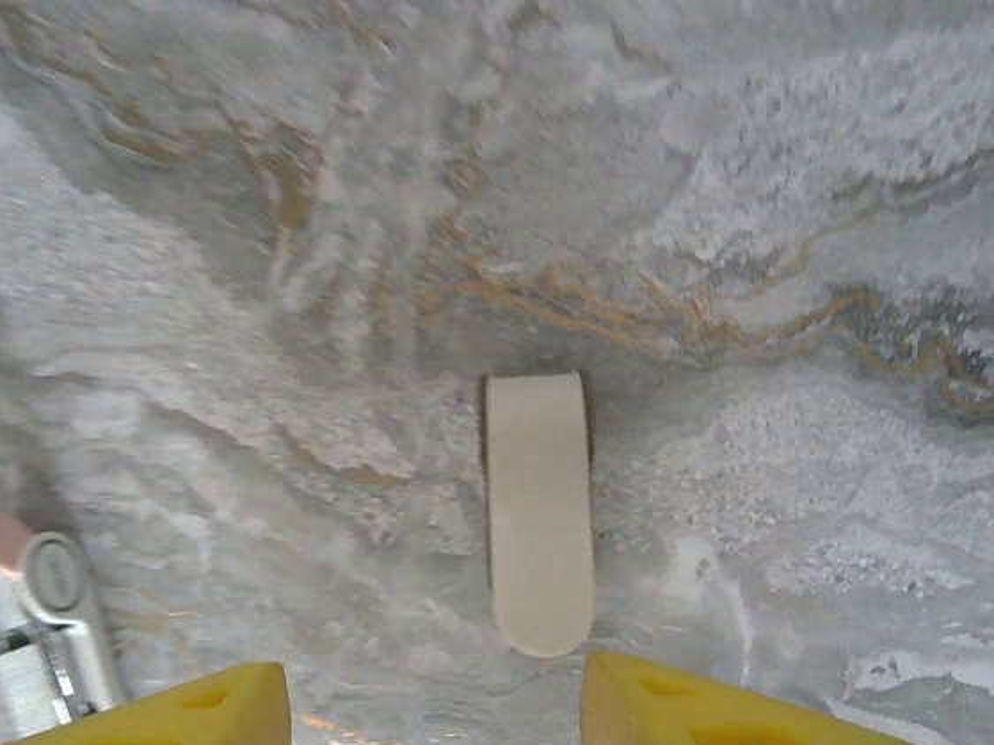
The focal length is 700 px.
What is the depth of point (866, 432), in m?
0.174
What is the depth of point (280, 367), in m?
0.198
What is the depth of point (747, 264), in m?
0.178
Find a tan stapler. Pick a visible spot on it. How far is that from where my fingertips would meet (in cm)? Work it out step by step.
Where the fingertips would meet: pixel (435, 690), depth ≈ 9.3 cm
Tan stapler: pixel (539, 511), depth ≈ 15.1 cm
Forward = object depth - fingertip depth = 15.1 - 9.3 = 5.8 cm
Right of the fingertips ≈ 2.3 cm
Down from the fingertips ≈ -1.7 cm
Total distance = sqrt(forward^2 + right^2 + down^2) = sqrt(5.8^2 + 2.3^2 + (-1.7)^2) = 6.5 cm
